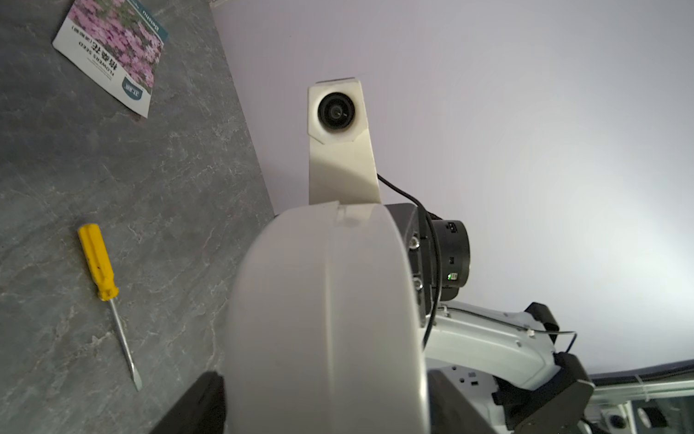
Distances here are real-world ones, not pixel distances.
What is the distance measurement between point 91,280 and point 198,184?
8.31 inches

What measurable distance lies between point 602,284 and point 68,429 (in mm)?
853

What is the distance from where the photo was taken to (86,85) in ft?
1.016

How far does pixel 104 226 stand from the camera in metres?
0.294

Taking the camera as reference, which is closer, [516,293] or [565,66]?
[565,66]

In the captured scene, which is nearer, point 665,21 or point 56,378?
point 56,378

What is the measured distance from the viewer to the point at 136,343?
0.300 m

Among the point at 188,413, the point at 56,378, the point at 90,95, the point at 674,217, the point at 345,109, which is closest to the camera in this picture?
the point at 188,413

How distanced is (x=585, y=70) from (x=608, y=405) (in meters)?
0.633

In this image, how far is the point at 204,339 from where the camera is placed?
393 mm

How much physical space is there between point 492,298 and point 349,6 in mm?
650

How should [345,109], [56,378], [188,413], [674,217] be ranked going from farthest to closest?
1. [674,217]
2. [56,378]
3. [345,109]
4. [188,413]

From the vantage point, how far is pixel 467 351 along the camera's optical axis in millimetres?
320

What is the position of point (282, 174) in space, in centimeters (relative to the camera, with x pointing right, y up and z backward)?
(-14.9, 9.1, -69.5)

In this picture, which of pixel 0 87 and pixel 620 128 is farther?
pixel 620 128

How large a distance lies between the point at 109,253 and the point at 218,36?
20.76 inches

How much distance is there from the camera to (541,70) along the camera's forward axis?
62.3 cm

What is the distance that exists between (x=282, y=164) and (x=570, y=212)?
0.592 metres

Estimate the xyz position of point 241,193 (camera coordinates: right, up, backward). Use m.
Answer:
(-0.204, 0.042, -0.575)

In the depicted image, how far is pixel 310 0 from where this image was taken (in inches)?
25.55

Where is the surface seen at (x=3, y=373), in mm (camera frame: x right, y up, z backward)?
(-244, -104, -198)

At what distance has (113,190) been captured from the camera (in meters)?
0.313

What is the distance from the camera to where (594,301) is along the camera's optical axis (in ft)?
2.244
